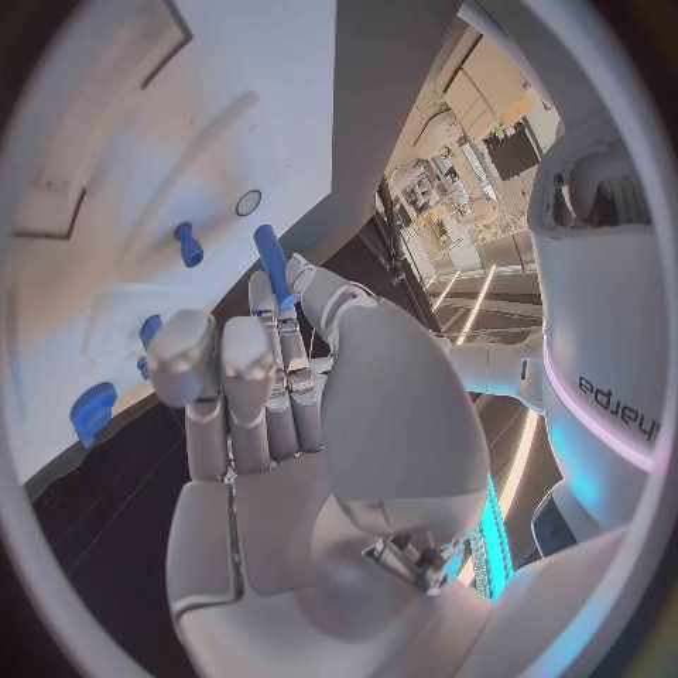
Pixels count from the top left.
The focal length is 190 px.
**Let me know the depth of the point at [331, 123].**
About 11.4 cm.

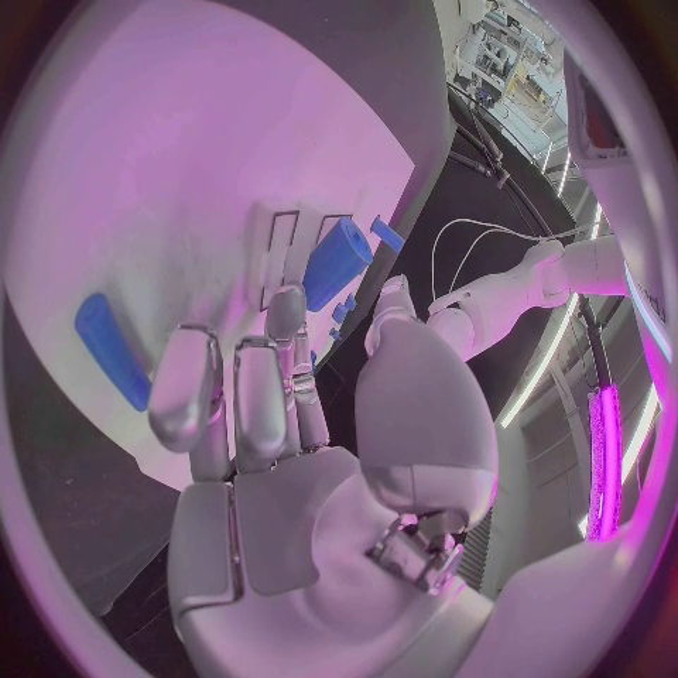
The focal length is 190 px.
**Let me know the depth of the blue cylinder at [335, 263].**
About 12.3 cm.

